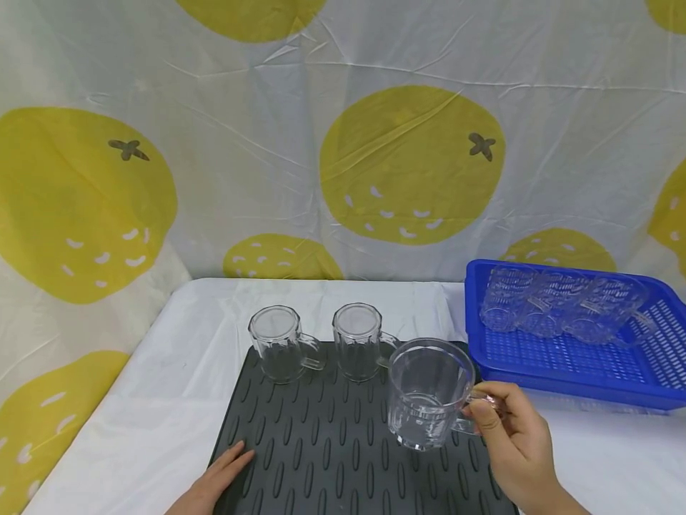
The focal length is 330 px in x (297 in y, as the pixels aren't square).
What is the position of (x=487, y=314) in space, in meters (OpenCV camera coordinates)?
(0.276, 0.120, 0.623)

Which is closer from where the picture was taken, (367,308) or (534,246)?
(367,308)

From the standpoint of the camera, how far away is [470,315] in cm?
52.6

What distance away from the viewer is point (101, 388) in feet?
1.827

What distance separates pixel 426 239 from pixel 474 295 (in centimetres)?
17.0

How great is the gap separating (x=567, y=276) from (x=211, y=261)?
2.396 feet

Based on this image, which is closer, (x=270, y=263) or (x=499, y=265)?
(x=499, y=265)

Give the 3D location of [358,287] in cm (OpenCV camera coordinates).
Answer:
(3.5, 7.6, 76.8)

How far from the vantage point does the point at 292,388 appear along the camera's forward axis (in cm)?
55.0

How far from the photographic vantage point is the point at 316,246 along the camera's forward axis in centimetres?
72.4

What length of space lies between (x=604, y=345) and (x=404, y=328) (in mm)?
355

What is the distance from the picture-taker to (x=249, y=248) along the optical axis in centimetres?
73.7

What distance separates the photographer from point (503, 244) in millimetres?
678

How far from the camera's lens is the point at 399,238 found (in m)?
0.676

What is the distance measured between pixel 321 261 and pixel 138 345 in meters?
0.384

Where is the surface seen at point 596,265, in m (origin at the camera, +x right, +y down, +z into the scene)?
(0.536, 0.018, 0.671)

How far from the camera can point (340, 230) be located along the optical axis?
685mm

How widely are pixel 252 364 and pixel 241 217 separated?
31.3cm

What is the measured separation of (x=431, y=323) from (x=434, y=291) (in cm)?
9.6

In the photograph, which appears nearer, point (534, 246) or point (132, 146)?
point (132, 146)

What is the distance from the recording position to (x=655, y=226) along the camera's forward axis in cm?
59.3
